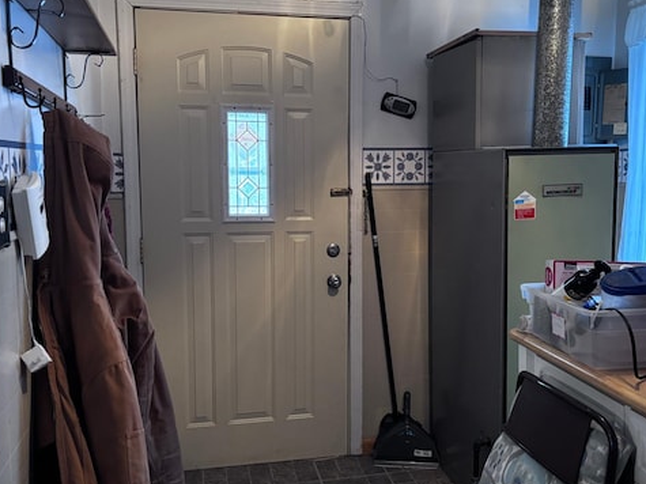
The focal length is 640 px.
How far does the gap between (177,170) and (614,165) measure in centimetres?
186

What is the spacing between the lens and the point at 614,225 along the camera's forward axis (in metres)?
2.49

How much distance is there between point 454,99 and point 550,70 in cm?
44

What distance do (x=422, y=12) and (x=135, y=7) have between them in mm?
1330

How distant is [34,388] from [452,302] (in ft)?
6.23

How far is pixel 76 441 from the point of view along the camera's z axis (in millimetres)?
1438

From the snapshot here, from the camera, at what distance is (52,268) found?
149cm

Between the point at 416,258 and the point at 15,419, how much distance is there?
85.8 inches

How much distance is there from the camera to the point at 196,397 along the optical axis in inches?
120

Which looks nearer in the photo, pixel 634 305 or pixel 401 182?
pixel 634 305

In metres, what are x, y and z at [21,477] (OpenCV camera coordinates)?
(-0.64, 0.50, 1.38)

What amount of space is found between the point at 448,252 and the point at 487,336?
507mm

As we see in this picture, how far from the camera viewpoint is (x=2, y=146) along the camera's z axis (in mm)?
1332

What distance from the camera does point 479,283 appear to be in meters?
2.63

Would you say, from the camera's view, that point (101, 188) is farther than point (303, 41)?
No

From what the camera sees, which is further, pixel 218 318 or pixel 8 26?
pixel 218 318

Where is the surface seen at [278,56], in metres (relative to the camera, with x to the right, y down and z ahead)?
(-0.21, -0.86, 3.00)

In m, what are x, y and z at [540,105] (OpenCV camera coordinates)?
(0.88, -0.55, 2.56)

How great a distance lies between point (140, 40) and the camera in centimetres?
288

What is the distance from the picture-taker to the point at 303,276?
10.2 feet

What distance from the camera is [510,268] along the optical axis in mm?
2433
